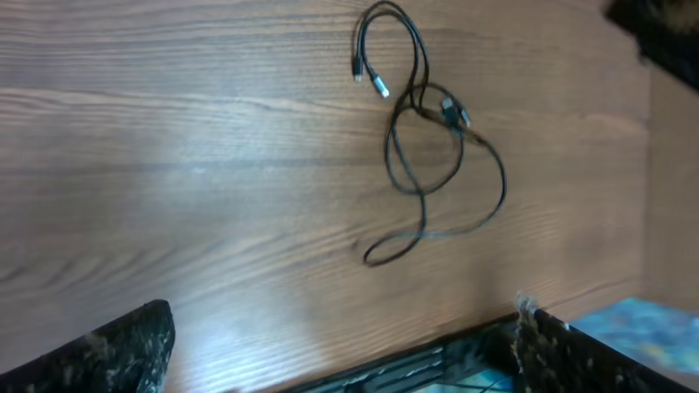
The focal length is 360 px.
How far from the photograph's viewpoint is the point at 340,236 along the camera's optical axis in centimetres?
47.6

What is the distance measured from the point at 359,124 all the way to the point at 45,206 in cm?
35.1

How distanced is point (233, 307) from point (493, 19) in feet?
1.913

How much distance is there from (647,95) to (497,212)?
0.542m

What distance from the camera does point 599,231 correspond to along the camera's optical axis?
0.759 meters

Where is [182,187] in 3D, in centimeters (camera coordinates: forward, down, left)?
(38.4, -1.1, 18.2)

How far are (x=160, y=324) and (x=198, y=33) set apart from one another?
14.84 inches

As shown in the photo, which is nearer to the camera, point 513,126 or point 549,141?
point 513,126

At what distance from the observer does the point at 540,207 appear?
0.663 m

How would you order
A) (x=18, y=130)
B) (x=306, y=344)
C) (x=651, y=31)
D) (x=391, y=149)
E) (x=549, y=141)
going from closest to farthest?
(x=651, y=31) < (x=18, y=130) < (x=306, y=344) < (x=391, y=149) < (x=549, y=141)

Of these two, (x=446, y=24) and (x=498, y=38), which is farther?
(x=498, y=38)

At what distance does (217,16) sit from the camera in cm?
38.8

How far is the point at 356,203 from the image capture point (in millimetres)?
483

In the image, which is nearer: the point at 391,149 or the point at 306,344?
the point at 306,344

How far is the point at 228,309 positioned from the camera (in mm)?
416

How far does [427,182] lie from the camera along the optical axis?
537mm

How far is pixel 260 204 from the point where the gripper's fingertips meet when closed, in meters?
0.346

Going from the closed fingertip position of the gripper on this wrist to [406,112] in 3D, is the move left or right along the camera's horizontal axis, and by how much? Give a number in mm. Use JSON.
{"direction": "right", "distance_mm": 82}

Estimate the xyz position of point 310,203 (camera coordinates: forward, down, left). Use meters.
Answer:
(0.453, 0.008, 0.051)

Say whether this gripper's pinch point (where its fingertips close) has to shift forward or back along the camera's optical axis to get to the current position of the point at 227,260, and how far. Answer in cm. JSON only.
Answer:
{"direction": "forward", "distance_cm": 31.6}

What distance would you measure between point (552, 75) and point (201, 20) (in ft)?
1.971

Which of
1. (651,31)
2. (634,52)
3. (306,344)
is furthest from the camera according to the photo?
(634,52)

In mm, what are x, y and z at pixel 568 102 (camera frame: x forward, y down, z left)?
(680, -184, -421)

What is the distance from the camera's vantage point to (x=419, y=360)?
0.533m

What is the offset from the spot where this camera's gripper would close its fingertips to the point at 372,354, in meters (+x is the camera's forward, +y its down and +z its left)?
(0.419, 0.194, -0.033)

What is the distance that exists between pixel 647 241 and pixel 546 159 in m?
0.430

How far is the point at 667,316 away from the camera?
0.837 meters
